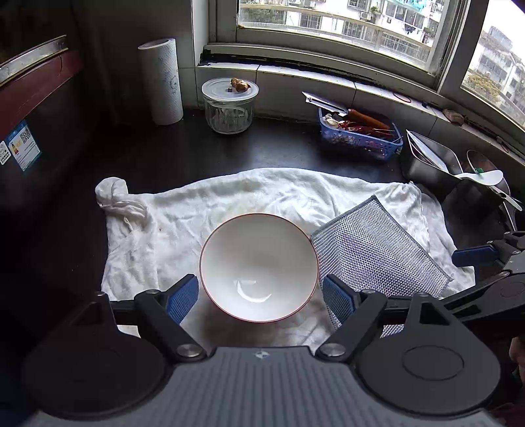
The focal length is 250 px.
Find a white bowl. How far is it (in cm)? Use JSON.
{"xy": [259, 266], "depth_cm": 26.7}
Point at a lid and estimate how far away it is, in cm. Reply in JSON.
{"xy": [216, 89], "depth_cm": 39.6}
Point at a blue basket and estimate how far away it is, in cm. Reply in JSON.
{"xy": [340, 140], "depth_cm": 40.9}
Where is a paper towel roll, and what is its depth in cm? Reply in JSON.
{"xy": [157, 55], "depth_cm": 34.1}
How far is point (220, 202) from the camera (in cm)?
34.6
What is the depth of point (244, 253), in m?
0.26
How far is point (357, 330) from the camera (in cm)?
6.8
